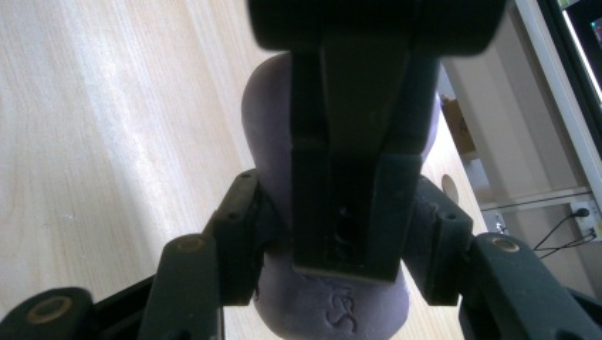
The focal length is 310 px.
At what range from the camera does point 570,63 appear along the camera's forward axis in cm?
96.0

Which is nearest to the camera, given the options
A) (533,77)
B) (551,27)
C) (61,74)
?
(61,74)

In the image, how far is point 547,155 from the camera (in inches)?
43.82

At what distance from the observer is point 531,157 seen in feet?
3.78

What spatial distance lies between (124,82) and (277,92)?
157 mm

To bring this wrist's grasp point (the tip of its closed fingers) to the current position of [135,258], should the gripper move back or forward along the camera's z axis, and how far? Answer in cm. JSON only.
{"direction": "forward", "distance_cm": 5.1}

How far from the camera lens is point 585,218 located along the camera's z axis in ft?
3.31

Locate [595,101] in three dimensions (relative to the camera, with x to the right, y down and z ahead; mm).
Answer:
(902, -210, 939)

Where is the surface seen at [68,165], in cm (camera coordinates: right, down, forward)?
(-11.7, -0.2, 15.4)

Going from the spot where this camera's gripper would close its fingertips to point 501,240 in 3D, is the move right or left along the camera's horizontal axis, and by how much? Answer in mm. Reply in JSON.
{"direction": "right", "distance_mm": 35}

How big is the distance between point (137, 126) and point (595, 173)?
4.240ft

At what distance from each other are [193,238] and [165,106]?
153 millimetres

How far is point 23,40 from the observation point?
156 millimetres

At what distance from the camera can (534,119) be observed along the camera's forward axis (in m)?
1.12

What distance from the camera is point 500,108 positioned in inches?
46.85

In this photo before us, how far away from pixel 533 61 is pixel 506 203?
0.53 metres

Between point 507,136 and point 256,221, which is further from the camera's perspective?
point 507,136

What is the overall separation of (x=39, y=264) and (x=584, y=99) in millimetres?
1317

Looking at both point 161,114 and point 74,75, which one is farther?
point 161,114

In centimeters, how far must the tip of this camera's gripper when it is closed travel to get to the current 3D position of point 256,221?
4.0

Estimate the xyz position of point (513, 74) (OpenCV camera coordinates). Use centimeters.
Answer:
(78.4, -35.2, 112.8)

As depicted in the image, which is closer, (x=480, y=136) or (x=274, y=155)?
(x=274, y=155)

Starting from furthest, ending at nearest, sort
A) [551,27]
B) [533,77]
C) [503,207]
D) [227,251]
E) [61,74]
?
[503,207] → [533,77] → [551,27] → [61,74] → [227,251]

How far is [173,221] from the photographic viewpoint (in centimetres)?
18.1

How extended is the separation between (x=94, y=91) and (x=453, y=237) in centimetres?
19.1

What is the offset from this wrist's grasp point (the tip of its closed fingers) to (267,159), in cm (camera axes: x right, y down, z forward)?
(-1.7, -0.9, -3.9)

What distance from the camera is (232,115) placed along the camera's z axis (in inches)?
9.01
